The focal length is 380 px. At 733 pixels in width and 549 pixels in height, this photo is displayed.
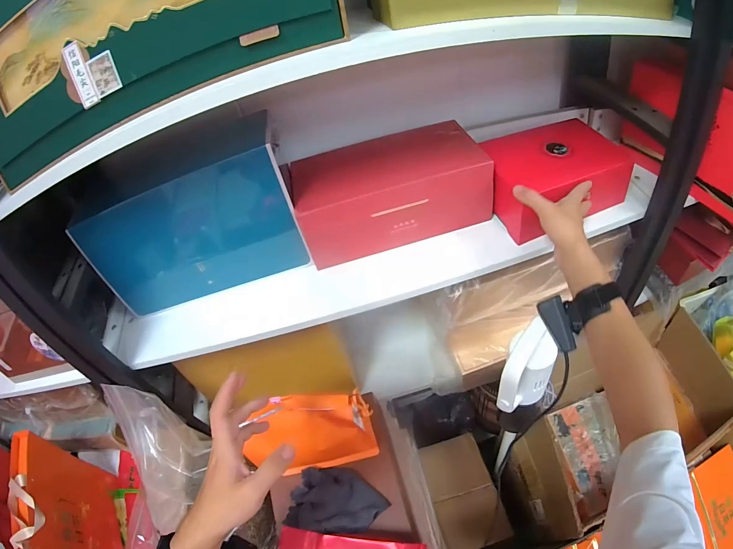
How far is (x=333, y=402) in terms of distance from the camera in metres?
0.465

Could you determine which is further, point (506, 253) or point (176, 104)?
point (506, 253)

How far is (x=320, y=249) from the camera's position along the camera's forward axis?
1.806 ft

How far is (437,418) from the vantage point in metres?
1.242

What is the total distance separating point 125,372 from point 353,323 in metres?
0.479

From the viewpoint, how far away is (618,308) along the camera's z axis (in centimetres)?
33.9

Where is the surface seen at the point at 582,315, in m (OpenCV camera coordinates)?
(0.242, 0.050, 0.374)

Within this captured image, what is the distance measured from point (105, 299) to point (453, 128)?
73.1 centimetres

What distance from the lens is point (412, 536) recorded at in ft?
1.495

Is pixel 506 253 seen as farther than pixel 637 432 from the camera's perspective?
Yes

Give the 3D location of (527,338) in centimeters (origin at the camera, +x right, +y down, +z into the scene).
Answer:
(24.6, 10.2, 54.0)

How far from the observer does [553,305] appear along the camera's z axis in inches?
15.86

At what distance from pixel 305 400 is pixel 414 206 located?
12.18 inches

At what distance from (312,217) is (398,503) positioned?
44.2cm

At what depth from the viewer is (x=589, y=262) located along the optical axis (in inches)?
14.85

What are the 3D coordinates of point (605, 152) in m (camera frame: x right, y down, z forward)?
(0.390, -0.196, 0.503)

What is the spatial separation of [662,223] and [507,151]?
0.326 metres

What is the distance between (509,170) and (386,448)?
0.476 metres

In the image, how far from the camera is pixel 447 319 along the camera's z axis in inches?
23.64

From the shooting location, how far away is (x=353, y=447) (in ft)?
1.718
